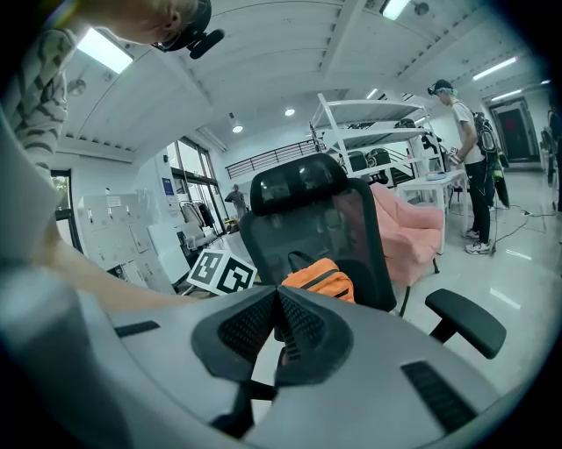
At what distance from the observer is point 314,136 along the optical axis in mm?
1663

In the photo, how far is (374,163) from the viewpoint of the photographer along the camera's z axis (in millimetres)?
1342

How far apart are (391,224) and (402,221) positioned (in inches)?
4.26

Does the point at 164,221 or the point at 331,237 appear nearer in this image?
the point at 331,237

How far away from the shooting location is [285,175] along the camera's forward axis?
461 millimetres

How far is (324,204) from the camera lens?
0.48m

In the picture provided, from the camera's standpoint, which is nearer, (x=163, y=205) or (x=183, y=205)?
(x=163, y=205)

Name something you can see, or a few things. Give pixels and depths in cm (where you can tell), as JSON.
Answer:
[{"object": "bag", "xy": [320, 280], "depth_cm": 35.0}, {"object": "pink sofa", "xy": [413, 231]}]

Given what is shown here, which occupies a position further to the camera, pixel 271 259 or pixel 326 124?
pixel 326 124

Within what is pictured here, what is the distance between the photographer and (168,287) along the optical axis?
1.60 m

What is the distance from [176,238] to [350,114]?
3.41 meters

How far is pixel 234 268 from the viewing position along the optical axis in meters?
0.20

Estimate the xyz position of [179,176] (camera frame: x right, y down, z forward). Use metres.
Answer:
(-3.177, -1.471, 3.511)

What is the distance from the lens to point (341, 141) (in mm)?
1164

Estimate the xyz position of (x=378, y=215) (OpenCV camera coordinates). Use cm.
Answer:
(88.6, -6.9, 104.1)

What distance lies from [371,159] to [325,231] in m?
1.56

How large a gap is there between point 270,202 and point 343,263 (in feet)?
1.10

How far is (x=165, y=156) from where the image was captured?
259.3 centimetres
